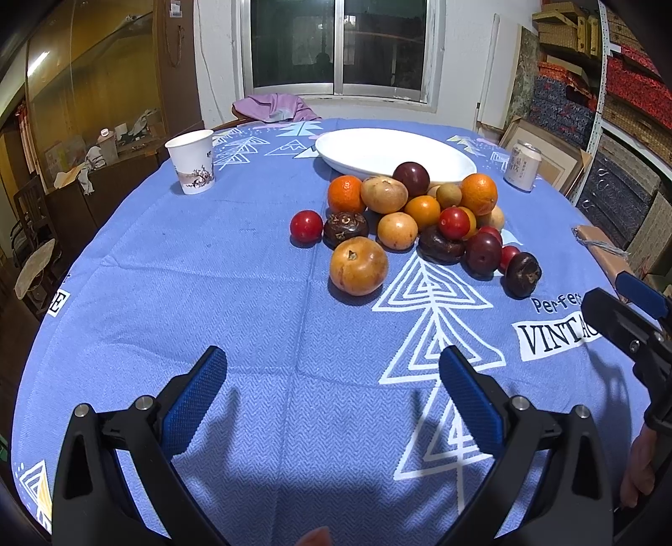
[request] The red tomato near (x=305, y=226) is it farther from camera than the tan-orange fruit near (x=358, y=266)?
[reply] Yes.
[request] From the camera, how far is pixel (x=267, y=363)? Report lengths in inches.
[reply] 6.2
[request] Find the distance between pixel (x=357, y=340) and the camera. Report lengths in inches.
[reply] 6.8
